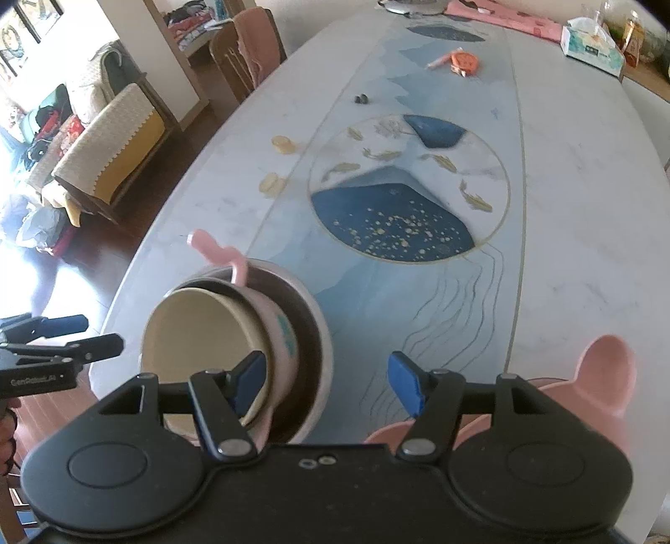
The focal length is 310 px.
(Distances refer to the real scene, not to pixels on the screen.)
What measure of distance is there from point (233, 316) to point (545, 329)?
26.9 cm

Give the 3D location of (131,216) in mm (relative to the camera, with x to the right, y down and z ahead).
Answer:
(-1209, -426, 1604)

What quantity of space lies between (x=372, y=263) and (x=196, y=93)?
230.2cm

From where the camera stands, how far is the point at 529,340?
240mm

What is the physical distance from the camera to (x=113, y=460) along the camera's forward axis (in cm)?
4.3

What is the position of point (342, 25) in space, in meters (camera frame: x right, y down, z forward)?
(0.036, -0.674, 0.599)

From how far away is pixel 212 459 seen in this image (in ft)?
0.17

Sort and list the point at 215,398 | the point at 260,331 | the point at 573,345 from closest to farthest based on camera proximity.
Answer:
1. the point at 215,398
2. the point at 260,331
3. the point at 573,345

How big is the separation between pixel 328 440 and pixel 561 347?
0.23m

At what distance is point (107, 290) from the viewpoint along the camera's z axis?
4.651 ft

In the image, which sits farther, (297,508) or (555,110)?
(555,110)

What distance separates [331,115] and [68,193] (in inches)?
66.96

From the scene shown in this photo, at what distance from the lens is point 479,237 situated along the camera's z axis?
11.51 inches

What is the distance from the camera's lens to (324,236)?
0.33m

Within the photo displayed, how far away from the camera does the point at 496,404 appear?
0.230 feet

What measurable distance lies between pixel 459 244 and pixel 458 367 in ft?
0.41

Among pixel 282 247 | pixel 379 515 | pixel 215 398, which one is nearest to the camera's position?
pixel 379 515

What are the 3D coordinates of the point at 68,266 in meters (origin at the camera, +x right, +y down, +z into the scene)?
(-1.833, -0.136, 1.624)

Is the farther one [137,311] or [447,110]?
[447,110]

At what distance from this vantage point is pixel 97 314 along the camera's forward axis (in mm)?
1371

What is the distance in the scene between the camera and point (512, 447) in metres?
0.05

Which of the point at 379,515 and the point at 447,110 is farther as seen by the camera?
the point at 447,110

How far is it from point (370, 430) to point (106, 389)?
0.33 meters
